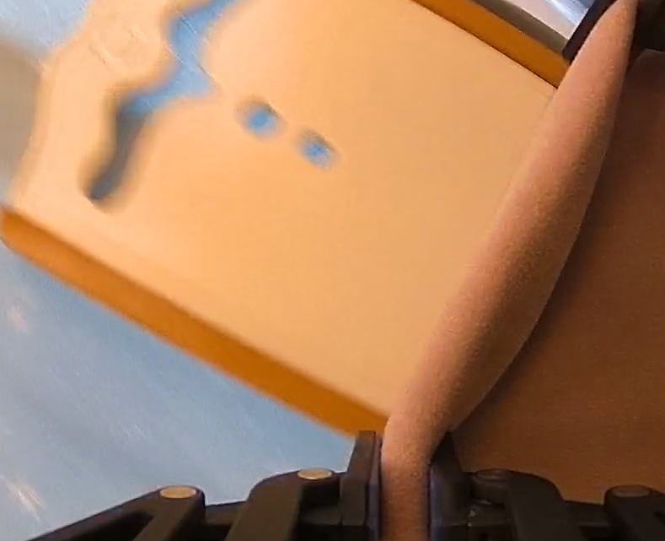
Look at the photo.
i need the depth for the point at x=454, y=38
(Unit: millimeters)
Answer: 508 millimeters.
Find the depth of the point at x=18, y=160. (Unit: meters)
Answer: 0.482 meters.
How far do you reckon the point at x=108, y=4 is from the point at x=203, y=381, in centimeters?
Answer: 34.0 centimeters.
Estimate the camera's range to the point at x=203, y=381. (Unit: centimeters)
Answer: 52.1 centimeters.
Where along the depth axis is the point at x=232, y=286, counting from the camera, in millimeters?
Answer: 444 millimeters.
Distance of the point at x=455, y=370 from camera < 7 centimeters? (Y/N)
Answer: N.
